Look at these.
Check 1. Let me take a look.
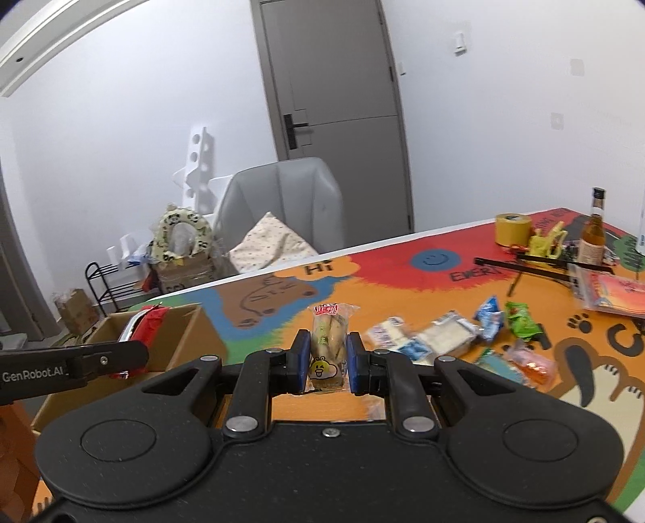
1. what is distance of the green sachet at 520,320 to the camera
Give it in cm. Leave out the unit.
31
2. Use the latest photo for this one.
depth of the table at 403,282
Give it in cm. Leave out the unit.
49
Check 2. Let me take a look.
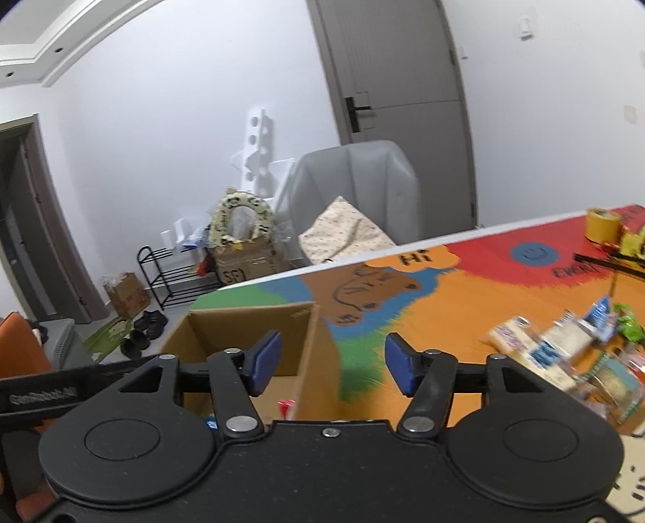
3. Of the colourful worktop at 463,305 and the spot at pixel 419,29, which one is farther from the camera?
spot at pixel 419,29
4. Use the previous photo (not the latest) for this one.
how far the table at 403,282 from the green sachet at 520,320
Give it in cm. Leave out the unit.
21
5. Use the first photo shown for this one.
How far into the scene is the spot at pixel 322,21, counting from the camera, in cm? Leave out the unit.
152
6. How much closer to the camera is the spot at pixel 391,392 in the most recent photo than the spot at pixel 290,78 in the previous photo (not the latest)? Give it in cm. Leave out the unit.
137
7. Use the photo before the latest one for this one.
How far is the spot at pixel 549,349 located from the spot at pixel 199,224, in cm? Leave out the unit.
172
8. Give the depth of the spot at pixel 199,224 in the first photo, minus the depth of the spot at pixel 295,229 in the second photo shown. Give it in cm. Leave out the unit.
54
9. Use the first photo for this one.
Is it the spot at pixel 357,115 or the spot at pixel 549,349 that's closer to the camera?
spot at pixel 549,349
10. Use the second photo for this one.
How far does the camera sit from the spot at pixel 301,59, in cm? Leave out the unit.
156
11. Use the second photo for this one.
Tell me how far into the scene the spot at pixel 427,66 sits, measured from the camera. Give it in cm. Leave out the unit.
157
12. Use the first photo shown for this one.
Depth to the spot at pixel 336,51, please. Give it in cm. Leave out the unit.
162
